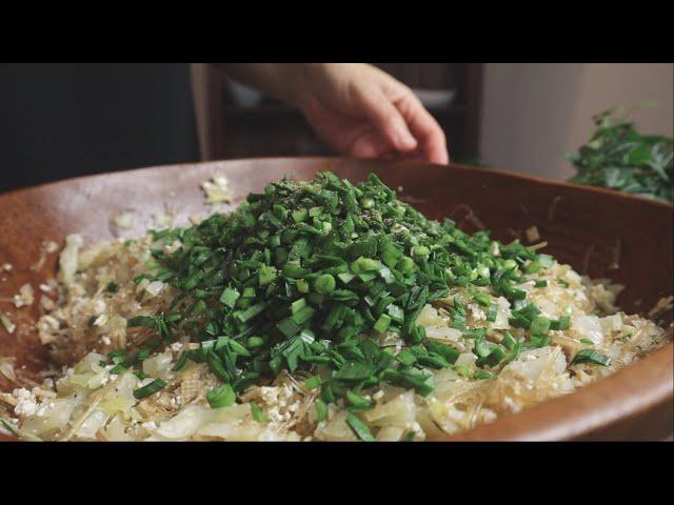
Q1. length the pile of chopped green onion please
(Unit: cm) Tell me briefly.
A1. Looks like 23.0 cm.

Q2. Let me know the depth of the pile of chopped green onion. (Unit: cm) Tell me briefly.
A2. Approximately 49.2 cm.

